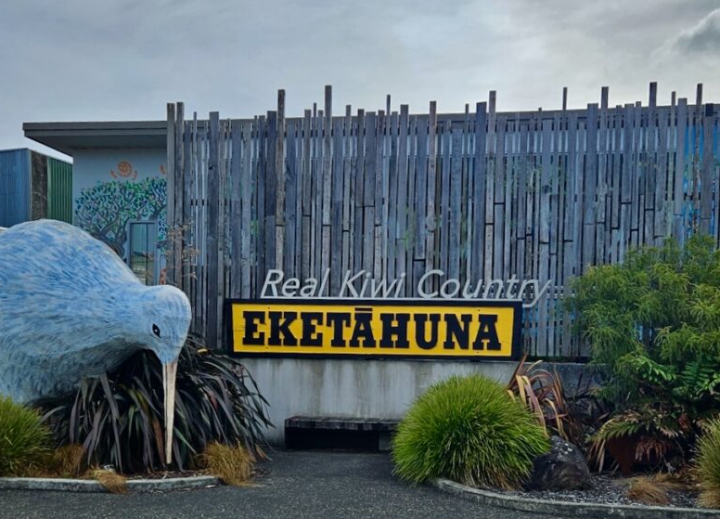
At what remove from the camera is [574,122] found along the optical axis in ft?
30.9

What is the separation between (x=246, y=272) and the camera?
9673 millimetres

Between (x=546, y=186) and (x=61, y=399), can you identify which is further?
(x=546, y=186)

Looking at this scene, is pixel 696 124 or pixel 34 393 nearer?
pixel 34 393

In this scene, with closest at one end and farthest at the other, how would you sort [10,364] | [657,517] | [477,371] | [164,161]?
[657,517] → [10,364] → [477,371] → [164,161]

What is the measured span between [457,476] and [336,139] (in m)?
4.80

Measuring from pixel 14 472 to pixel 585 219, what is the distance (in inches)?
279

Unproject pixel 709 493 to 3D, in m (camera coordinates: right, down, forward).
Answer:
(2.82, 1.90, 6.05)

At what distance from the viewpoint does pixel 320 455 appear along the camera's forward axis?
853cm

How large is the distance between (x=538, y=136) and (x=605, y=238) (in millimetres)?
1522

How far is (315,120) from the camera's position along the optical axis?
972 cm

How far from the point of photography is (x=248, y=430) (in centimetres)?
804

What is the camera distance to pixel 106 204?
1572 centimetres

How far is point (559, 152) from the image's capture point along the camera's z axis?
9.39 metres

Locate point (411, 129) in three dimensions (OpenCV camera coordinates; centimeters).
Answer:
(67, -169, 957)

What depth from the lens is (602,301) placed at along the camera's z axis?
810 centimetres

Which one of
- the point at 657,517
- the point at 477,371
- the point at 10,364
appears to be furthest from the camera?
the point at 477,371

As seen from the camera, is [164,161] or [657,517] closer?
[657,517]

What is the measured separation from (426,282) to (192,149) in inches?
144

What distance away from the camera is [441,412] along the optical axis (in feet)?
22.9

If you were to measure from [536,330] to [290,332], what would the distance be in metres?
3.10

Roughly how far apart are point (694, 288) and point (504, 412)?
2.64 m

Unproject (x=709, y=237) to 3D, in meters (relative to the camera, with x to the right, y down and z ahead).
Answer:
(3.85, -0.24, 8.30)
